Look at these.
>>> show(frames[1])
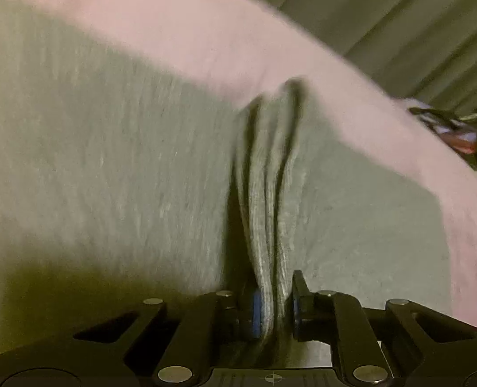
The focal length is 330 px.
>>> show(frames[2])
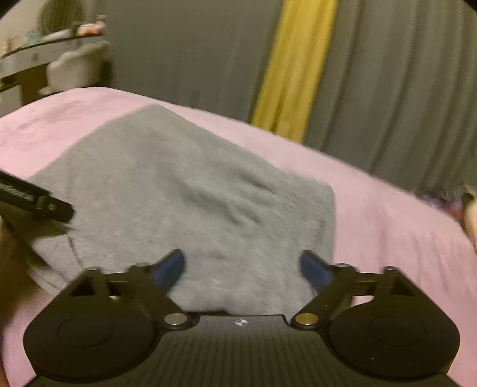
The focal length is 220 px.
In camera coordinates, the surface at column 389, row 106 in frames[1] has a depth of 39.4 cm.
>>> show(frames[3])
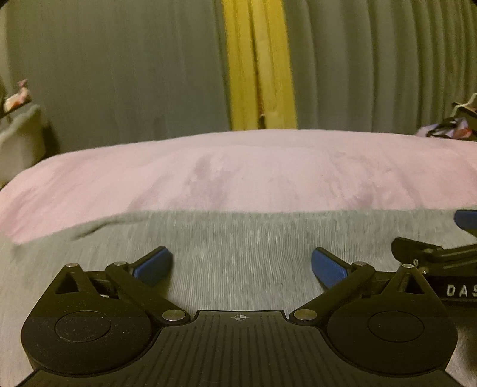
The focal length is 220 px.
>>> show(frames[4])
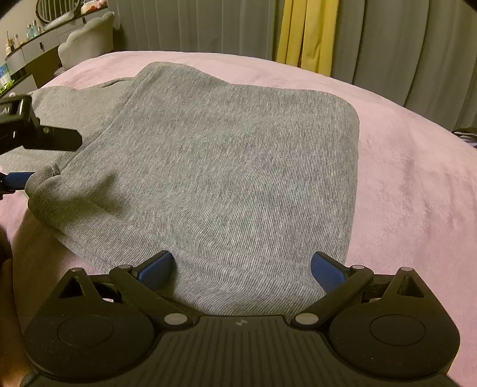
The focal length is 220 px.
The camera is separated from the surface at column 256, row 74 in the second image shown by 101.9 cm.
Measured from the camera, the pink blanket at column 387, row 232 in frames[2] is 28.7 cm away.
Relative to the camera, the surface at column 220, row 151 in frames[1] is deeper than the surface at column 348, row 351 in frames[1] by 12.8 cm.
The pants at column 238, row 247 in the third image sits 14.6 cm from the camera.
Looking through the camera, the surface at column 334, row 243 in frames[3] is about 13.7 cm away.
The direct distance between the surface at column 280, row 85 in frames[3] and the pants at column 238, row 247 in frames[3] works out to 95.6 cm.
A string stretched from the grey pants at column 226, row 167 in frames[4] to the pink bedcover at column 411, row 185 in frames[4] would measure 20.7 cm.
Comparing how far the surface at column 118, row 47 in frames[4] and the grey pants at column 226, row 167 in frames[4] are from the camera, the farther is the surface at column 118, row 47 in frames[4].
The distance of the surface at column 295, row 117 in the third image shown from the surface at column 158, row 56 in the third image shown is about 73.0 cm.
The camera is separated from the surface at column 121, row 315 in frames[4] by 5.2 cm.
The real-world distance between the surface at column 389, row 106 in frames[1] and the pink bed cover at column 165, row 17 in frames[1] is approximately 30.1 cm.
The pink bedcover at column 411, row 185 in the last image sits 19.7 cm from the camera.
